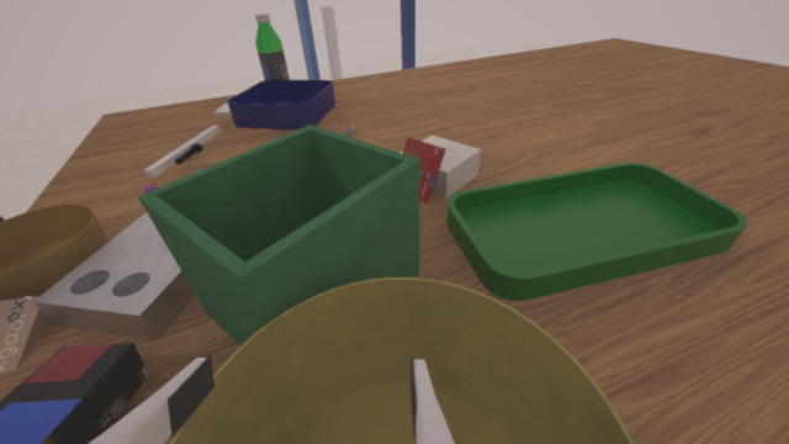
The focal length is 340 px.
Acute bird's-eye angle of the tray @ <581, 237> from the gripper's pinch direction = 14 degrees
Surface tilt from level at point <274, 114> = 90 degrees
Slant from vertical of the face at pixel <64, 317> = 0 degrees
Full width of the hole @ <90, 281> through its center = 3 cm
